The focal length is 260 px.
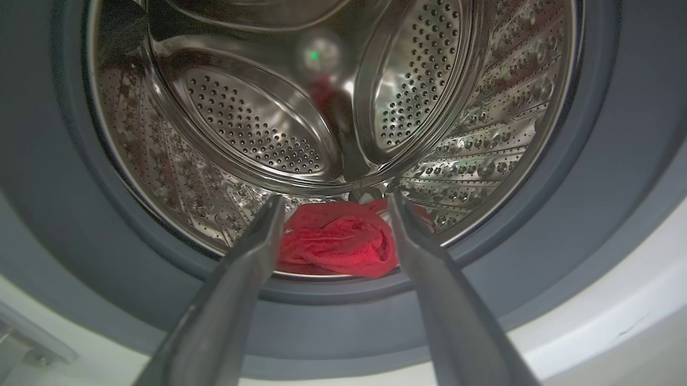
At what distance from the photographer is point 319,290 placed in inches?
10.19

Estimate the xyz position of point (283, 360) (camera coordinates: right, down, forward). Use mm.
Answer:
(-42, 126, 188)

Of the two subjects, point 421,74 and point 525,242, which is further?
point 421,74

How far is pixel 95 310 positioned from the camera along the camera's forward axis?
13.6 centimetres

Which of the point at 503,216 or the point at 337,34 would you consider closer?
the point at 503,216

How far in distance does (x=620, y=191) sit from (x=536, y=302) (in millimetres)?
91

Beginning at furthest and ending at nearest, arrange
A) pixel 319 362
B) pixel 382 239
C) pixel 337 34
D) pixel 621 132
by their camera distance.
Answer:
pixel 337 34 > pixel 382 239 > pixel 319 362 > pixel 621 132

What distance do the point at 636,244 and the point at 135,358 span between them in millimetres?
322

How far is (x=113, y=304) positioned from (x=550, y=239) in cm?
28.4

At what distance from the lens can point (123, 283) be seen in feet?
0.469

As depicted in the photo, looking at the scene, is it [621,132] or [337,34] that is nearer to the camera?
[621,132]

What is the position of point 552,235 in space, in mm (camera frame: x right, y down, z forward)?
(157, 37, 193)

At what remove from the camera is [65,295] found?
0.127 metres

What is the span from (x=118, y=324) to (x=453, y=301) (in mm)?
182

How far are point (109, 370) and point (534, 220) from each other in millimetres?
338

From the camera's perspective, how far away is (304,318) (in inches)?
8.89

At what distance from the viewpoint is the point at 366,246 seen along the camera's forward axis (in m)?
0.265

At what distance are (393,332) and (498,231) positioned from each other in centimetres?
12.9

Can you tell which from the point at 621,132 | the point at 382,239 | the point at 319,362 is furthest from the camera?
the point at 382,239

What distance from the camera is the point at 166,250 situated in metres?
0.181

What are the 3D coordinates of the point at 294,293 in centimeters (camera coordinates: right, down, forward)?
(-4.4, 10.1, 24.8)

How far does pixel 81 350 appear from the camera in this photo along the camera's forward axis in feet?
0.522

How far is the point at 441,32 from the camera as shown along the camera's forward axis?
16.31 inches
